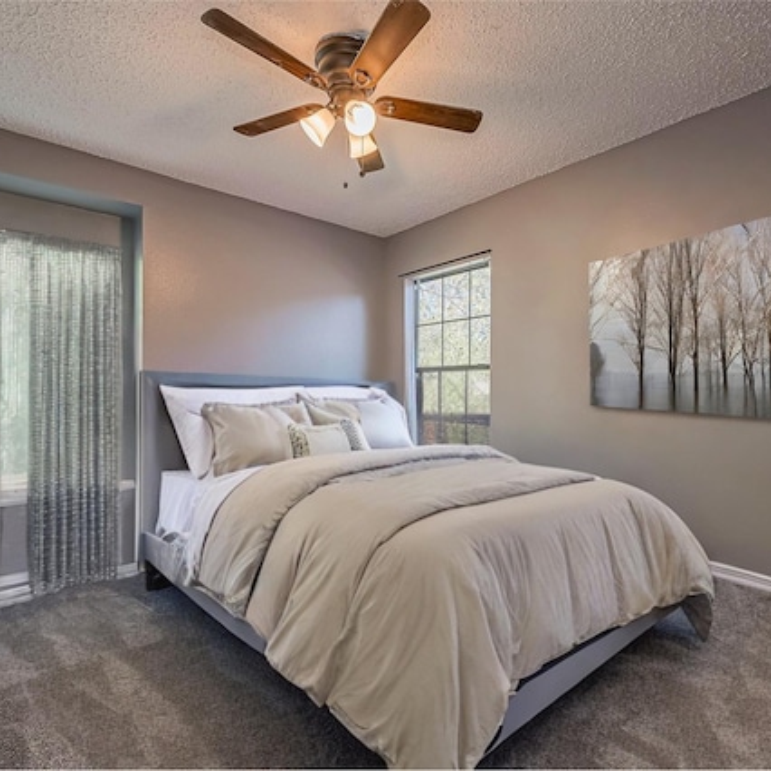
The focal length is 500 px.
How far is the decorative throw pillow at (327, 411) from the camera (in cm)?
317.6
